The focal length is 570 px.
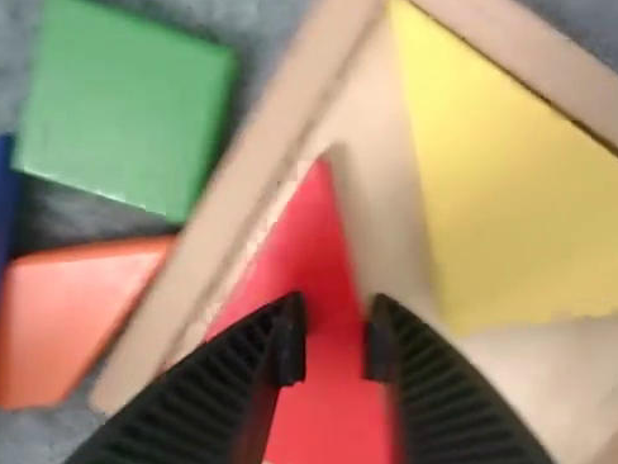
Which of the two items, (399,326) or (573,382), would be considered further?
(573,382)

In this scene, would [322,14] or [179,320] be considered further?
[179,320]

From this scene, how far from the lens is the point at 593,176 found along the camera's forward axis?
11.0 centimetres

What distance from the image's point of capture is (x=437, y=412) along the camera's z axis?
0.297 ft

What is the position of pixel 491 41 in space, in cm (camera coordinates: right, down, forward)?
(3.4, -3.5, 10.6)

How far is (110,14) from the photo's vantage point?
10.5 centimetres

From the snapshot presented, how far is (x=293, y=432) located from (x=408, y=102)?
83 mm

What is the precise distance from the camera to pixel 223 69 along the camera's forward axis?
10.7 centimetres

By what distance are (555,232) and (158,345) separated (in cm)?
8.8

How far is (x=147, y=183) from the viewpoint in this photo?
0.115 metres

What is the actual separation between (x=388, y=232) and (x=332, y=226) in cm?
1.4

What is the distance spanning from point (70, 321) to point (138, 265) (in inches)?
0.81

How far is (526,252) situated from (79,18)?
0.097 meters

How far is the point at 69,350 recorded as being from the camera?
0.419ft

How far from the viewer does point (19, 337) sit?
0.418 feet

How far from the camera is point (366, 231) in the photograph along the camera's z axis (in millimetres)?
126

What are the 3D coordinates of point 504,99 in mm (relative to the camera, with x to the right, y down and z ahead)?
(37, -25, 107)

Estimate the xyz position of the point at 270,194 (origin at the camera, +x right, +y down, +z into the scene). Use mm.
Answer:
(-8, -8, 122)

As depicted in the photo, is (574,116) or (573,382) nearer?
(574,116)

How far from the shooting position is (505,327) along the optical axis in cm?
13.2
